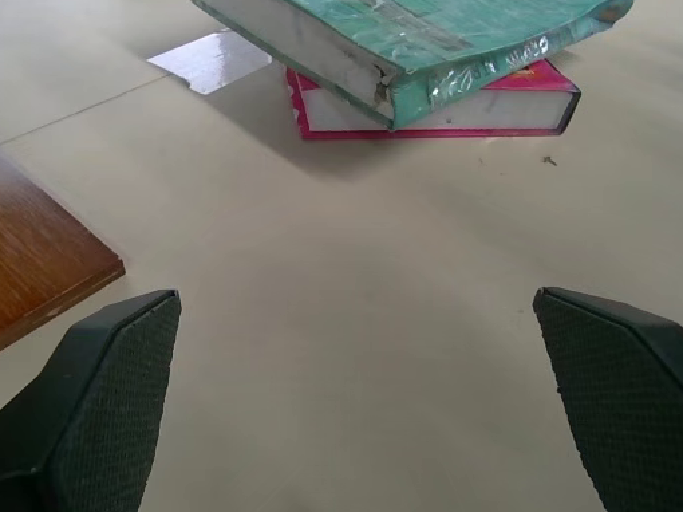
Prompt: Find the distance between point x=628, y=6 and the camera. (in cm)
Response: Around 33.7 cm

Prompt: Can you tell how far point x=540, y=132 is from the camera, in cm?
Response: Around 29.0 cm

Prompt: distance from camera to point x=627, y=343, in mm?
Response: Around 76 mm

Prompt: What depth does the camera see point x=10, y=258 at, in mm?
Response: Around 183 mm

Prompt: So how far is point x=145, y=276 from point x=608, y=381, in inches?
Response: Around 6.2 in

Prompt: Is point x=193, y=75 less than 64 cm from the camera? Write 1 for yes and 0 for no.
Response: 1

